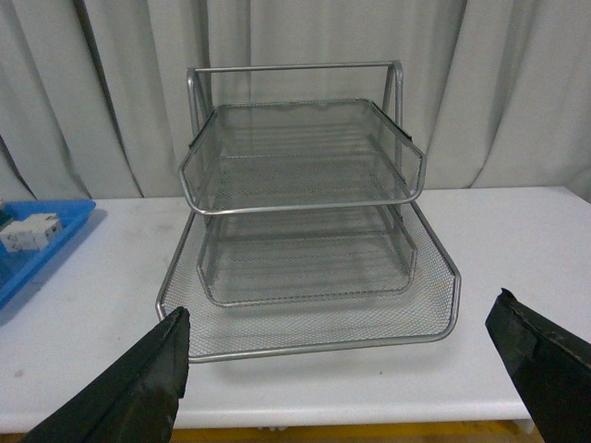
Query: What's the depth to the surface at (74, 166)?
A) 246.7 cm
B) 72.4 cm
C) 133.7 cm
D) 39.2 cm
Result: B
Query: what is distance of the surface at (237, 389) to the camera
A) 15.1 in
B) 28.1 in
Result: A
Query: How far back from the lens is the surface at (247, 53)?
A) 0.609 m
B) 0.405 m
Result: A
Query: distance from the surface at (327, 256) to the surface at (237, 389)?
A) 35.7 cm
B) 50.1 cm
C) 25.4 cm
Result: C
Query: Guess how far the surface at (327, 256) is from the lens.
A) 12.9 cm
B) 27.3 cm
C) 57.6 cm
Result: C
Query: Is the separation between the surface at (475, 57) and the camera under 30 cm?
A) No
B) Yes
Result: A
